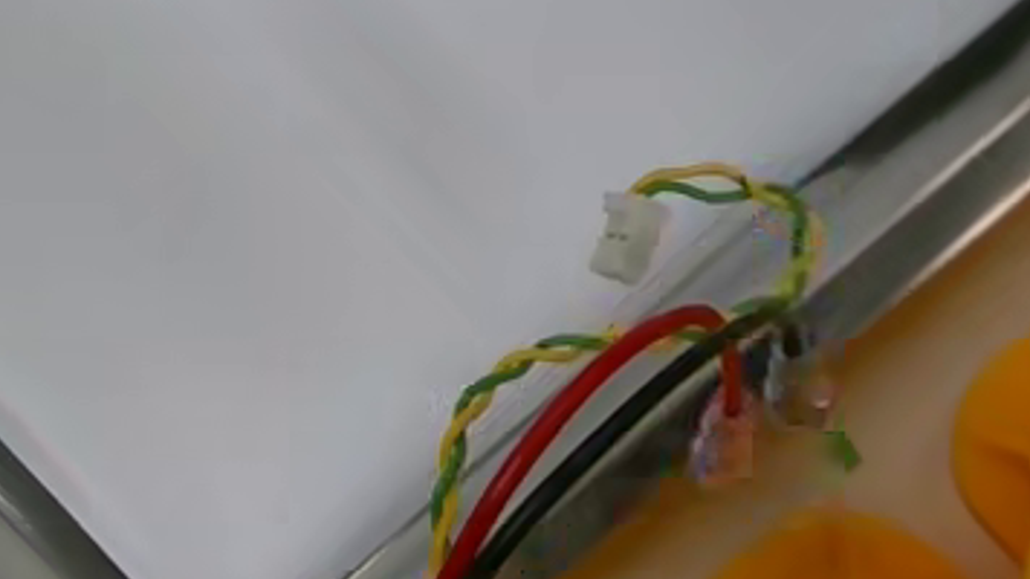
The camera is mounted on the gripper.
Relative to the camera, the white connector seen at (632, 233) sits at a depth of 21.3cm.
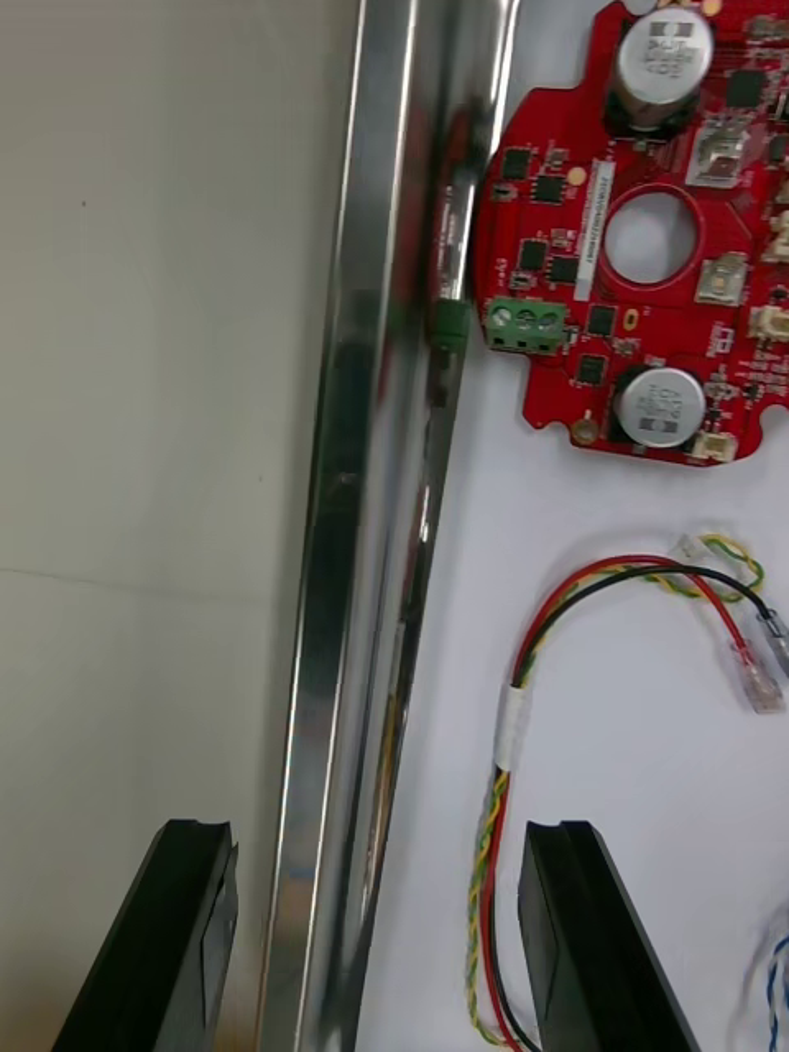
Relative to the camera, the red circuit board sits at a depth of 13.6cm.
